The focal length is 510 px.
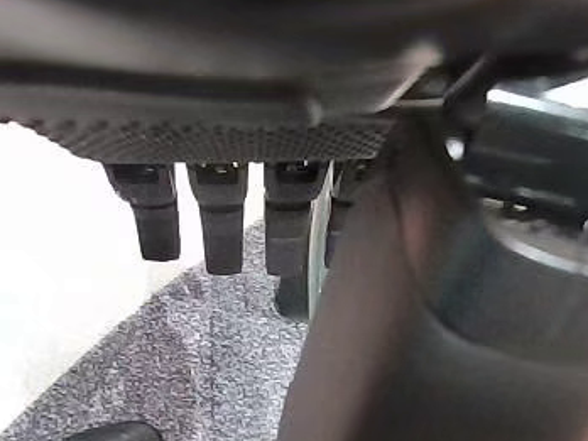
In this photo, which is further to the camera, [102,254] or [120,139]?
[102,254]

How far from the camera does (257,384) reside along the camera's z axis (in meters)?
0.60

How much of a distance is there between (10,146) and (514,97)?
711mm

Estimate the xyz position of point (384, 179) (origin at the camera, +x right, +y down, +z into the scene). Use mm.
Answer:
(14, -6, 84)

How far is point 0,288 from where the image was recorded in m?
0.59

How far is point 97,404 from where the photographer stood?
551mm

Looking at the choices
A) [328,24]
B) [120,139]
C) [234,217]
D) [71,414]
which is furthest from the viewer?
[71,414]

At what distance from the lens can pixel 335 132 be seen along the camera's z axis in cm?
8.4

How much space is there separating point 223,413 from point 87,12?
58.5 centimetres

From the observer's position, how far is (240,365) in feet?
1.99

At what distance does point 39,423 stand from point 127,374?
10.8 centimetres

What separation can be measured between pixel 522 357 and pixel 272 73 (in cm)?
4.8

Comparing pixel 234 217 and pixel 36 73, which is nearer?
pixel 36 73

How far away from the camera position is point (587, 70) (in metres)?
0.07

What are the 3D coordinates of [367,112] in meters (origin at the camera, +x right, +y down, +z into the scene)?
(0.010, -0.015, 0.077)

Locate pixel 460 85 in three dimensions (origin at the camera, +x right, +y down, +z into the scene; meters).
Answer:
(0.021, -0.017, 0.071)

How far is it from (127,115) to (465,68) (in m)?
0.04

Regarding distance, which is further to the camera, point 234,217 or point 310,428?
point 234,217

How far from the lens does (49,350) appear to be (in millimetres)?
585

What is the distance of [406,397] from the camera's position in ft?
0.25

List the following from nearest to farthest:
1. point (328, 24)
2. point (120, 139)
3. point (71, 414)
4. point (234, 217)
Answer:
point (328, 24)
point (120, 139)
point (234, 217)
point (71, 414)

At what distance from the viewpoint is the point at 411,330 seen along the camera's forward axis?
74 millimetres

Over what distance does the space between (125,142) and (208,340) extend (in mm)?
549
